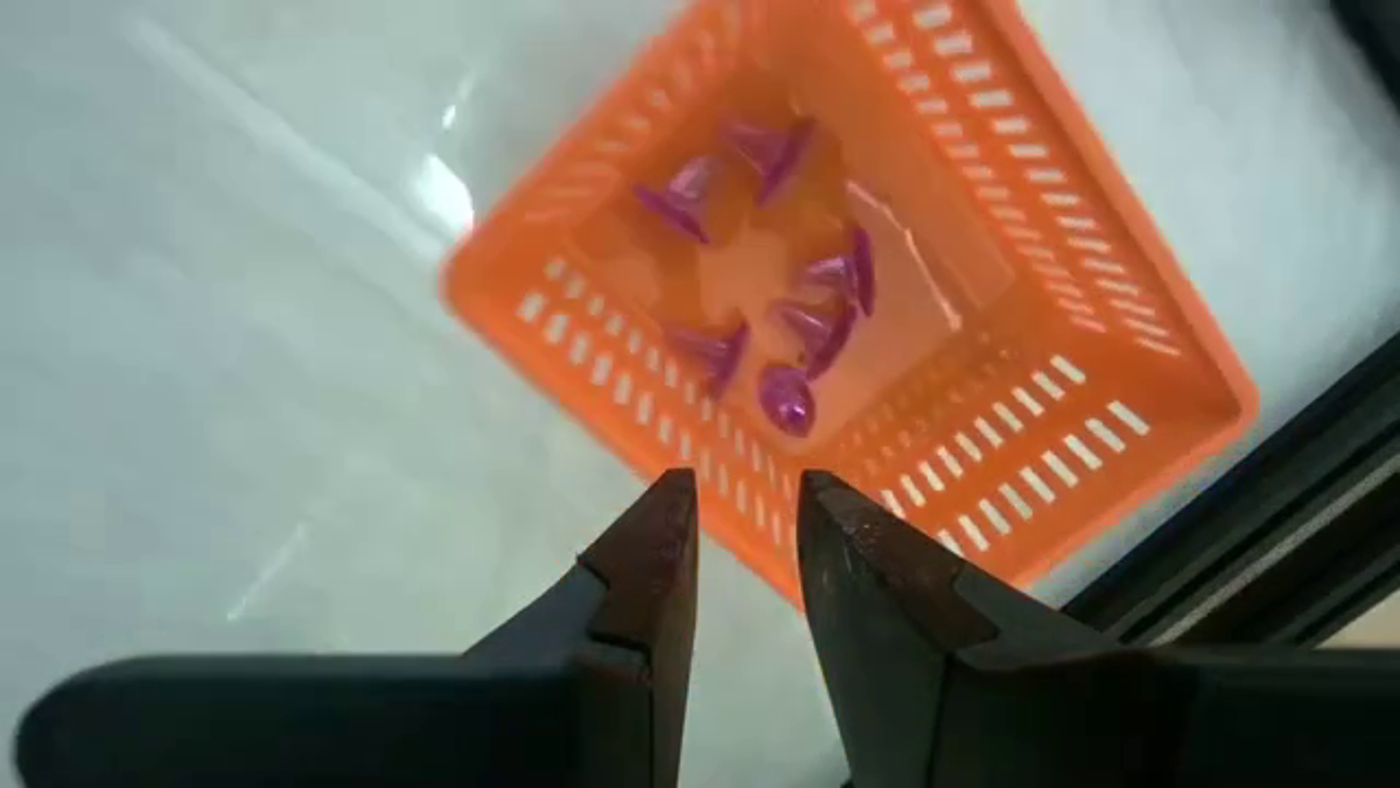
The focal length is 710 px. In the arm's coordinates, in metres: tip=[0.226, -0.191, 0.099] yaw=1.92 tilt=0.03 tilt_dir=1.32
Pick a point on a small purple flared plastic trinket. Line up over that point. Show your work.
Small purple flared plastic trinket: at (784, 392)
Going straight down, the gripper lands at: (726, 328)
Error right in the picture ≈ 0.018 m
Error up in the picture ≈ -0.020 m
Picture right, in the arm's axes = (cos(yaw), sin(yaw)) = (cos(1.92), sin(1.92)) = (-0.342, 0.940)
Picture up, in the arm's axes = (-sin(yaw), cos(yaw)) = (-0.940, -0.342)
Move = error right * picture right + error up * picture up = 0.018 * (-0.342, 0.940) + (-0.020) * (-0.940, -0.342) = (0.013, 0.024) m
Target = tip + move = (0.226, -0.191) + (0.013, 0.024) = (0.239, -0.167) m
Distance to move = sqrt(0.013^2 + 0.024^2) = 0.027 m
Lined up before moving (within 0.02 m)? 0.027 >= 0.02, so no
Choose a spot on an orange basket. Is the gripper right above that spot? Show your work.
Orange basket: at (1033, 386)
Going straight down, the gripper lands at: (726, 328)
Error right in the picture ≈ 0.091 m
Error up in the picture ≈ -0.018 m
Picture right, in the arm's axes = (cos(yaw), sin(yaw)) = (cos(1.92), sin(1.92)) = (-0.342, 0.940)
Picture up, in the arm's axes = (-sin(yaw), cos(yaw)) = (-0.940, -0.342)
Move = error right * picture right + error up * picture up = 0.091 * (-0.342, 0.940) + (-0.018) * (-0.940, -0.342) = (-0.014, 0.092) m
Target = tip + move = (0.226, -0.191) + (-0.014, 0.092) = (0.212, -0.099) m
Distance to move = sqrt((-0.014)^2 + 0.092^2) = 0.093 m
Lined up (within 0.02 m)? 0.093 >= 0.02, so no
